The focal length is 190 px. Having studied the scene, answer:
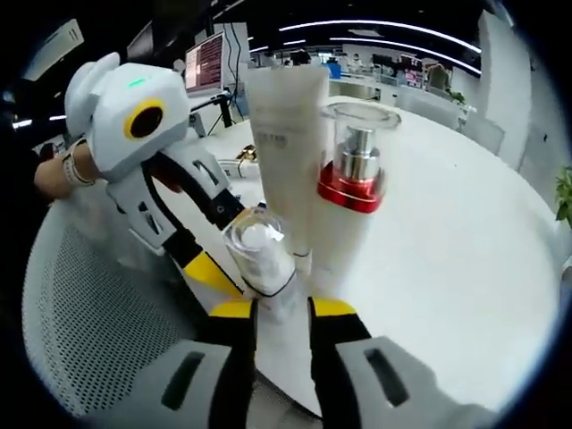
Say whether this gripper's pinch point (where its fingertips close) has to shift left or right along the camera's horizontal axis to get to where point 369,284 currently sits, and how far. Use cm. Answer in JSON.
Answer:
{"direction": "right", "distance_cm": 8.0}

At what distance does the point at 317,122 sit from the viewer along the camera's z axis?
91 mm

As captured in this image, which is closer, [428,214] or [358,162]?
[358,162]

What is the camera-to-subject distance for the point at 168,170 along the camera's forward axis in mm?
127

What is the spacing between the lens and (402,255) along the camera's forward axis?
194 millimetres

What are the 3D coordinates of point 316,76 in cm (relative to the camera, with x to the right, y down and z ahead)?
(1.6, -6.8, 7.4)

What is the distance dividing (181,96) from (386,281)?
0.801 ft

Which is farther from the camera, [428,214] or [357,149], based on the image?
[428,214]

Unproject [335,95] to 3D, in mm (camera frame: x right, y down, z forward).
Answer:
(747, -1730, 2264)

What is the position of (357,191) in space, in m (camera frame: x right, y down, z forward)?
(0.037, -0.011, 0.090)

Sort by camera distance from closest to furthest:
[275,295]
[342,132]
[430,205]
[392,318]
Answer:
[342,132] < [275,295] < [392,318] < [430,205]

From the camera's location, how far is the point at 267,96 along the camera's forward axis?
0.312 ft

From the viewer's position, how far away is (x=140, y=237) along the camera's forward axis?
100mm

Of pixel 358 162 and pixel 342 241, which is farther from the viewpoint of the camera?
pixel 342 241

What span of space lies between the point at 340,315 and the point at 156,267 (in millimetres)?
248

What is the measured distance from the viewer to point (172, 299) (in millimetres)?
183

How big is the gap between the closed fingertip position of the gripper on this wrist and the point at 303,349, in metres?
0.067

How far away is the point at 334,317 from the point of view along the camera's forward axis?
76mm

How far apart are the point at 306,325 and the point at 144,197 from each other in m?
0.173

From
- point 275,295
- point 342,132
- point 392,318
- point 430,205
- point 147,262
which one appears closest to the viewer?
point 342,132

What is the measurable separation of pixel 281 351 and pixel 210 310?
85 millimetres

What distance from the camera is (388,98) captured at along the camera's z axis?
5.262 feet

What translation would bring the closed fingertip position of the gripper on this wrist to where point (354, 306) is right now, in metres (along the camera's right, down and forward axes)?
(0.059, 0.036, 0.034)

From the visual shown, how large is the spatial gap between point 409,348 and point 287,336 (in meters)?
0.124

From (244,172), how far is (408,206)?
28.8 cm

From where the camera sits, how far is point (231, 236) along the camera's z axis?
0.096m

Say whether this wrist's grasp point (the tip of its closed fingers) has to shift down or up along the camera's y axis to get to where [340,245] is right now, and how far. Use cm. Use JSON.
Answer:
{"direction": "up", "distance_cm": 3.5}
